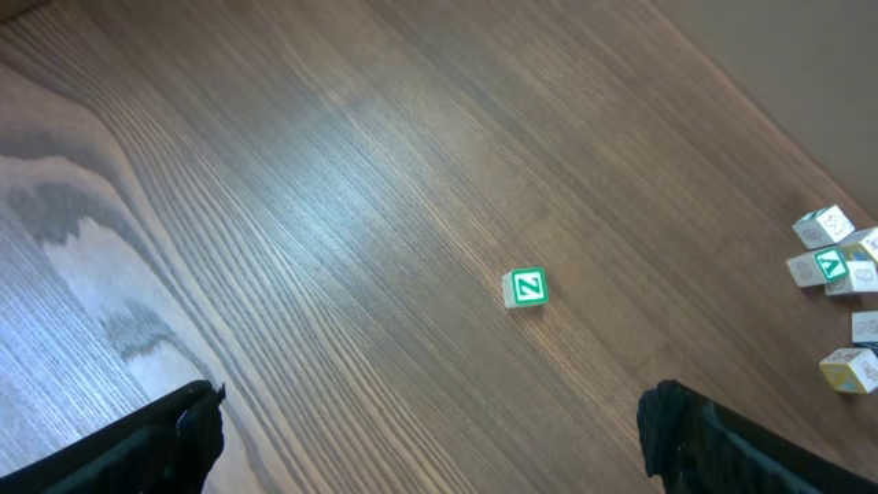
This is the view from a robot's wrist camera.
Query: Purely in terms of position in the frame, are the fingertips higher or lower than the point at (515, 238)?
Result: Lower
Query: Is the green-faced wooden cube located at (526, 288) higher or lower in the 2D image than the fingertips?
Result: Higher
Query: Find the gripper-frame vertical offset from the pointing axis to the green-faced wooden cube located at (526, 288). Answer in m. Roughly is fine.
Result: Down: 0.13 metres
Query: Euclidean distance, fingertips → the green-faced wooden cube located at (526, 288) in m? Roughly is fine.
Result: Approximately 0.30 metres
